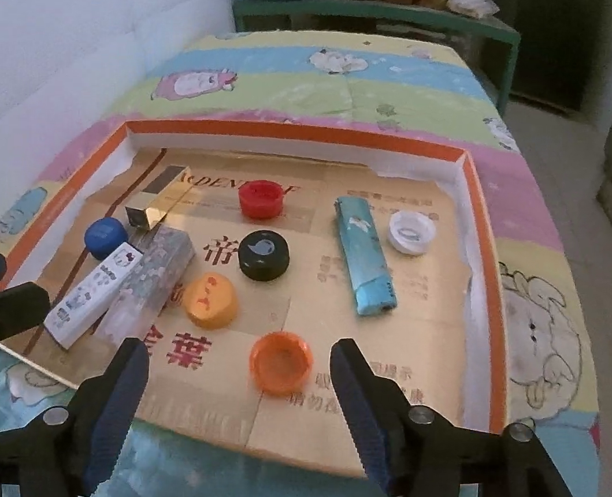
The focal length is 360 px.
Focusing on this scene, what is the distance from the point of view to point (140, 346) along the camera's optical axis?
10.4 centimetres

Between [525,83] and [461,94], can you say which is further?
[525,83]

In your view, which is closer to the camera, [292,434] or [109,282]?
[292,434]

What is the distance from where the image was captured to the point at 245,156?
0.291 metres

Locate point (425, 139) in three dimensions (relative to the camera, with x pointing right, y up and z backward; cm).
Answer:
(11.8, 10.3, -32.1)

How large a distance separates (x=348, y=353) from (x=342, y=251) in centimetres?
11.6

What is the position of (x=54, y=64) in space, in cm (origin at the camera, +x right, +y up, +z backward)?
(-27.5, 21.6, -29.0)

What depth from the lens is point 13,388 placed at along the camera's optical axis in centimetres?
14.6

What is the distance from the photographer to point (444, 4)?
2.573 feet

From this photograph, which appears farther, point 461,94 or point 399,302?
point 461,94

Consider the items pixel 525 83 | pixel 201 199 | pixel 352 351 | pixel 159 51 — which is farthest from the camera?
pixel 525 83

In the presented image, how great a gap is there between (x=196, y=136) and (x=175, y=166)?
53 mm

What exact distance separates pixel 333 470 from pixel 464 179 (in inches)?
8.43

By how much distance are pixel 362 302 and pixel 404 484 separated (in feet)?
0.408

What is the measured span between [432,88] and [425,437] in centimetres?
43.9

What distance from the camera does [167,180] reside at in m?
0.236

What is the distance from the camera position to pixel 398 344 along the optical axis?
0.182m

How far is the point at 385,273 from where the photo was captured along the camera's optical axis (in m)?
0.197

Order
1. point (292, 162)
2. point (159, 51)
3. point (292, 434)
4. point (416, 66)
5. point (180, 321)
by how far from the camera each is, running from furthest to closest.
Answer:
1. point (159, 51)
2. point (416, 66)
3. point (292, 162)
4. point (180, 321)
5. point (292, 434)

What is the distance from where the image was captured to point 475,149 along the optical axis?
31.6cm

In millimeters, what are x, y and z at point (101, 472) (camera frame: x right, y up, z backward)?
(-45, -53, -61)

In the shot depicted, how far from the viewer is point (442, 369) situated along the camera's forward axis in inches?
6.80

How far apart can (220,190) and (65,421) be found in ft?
0.712
